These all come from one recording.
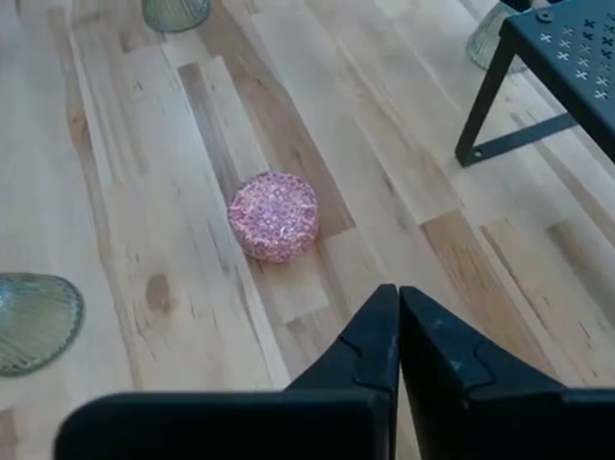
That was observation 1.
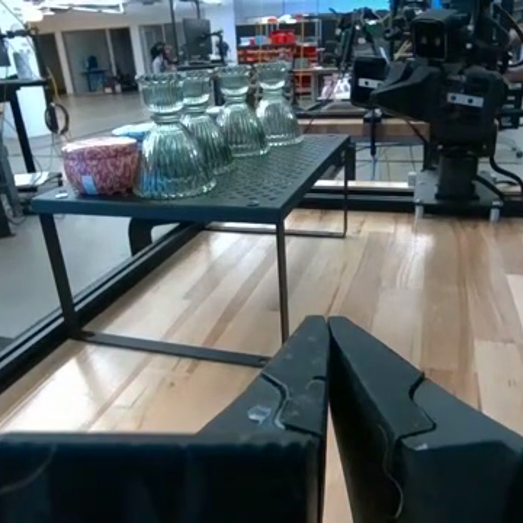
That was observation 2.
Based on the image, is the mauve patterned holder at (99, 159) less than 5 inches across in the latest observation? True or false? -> true
